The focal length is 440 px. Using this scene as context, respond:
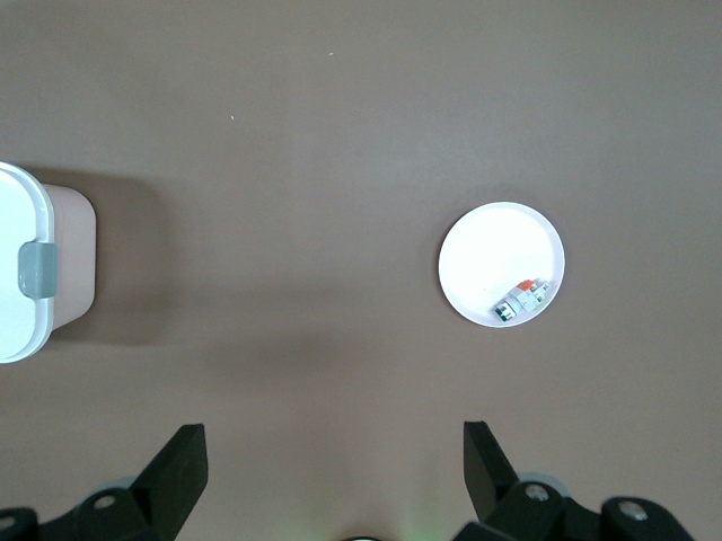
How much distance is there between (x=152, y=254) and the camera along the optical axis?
0.66 m

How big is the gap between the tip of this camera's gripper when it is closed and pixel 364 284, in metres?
0.50

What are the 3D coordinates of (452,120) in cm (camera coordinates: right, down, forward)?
(12.8, -22.0, 62.7)

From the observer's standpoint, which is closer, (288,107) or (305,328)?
(288,107)

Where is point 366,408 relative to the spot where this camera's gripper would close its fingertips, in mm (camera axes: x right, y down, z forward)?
(14, 154, 520)

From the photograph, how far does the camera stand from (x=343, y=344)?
0.67 metres

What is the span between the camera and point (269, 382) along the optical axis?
2.230 feet

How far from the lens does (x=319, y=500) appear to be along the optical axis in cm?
70.5

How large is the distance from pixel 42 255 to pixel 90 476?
0.41 metres

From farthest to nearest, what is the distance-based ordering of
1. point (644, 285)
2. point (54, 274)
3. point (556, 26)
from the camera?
1. point (644, 285)
2. point (556, 26)
3. point (54, 274)

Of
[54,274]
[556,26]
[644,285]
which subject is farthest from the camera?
[644,285]

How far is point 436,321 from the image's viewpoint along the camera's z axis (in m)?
0.67

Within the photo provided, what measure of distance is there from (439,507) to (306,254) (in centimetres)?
46.3

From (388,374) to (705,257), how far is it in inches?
20.02

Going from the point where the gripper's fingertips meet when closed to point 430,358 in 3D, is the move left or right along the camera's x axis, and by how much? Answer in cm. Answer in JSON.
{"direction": "right", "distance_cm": 11.3}

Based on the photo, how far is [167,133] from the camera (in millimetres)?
633

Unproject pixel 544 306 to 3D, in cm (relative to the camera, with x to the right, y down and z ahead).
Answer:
(26.5, 4.9, 63.8)

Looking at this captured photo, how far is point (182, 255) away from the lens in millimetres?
655

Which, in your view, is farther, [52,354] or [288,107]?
[52,354]

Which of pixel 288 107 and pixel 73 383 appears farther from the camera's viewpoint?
pixel 73 383

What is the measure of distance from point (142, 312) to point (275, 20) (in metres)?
0.47

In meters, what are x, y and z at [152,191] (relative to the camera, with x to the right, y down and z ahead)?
(-0.312, -0.121, 0.643)

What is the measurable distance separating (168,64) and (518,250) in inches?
22.60

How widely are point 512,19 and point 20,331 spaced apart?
0.76m

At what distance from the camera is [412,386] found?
2.226ft

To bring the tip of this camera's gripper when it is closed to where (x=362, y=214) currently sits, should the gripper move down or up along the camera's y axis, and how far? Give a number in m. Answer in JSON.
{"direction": "up", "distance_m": 0.145}

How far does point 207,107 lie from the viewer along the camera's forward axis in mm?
627
